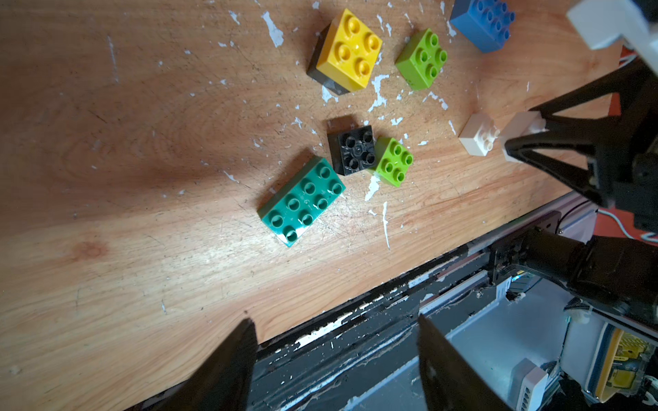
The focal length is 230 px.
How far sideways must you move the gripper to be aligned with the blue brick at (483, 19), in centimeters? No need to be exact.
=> 14 centimeters to the right
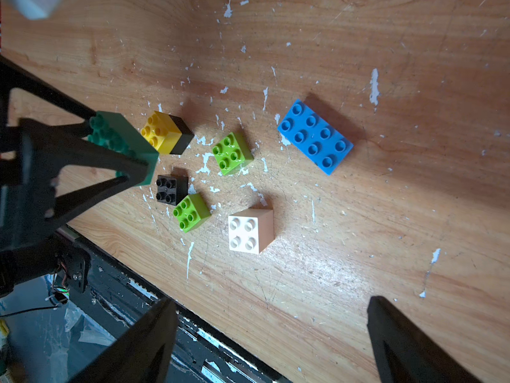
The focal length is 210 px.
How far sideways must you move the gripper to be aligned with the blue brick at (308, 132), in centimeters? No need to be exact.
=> 3 centimeters to the right
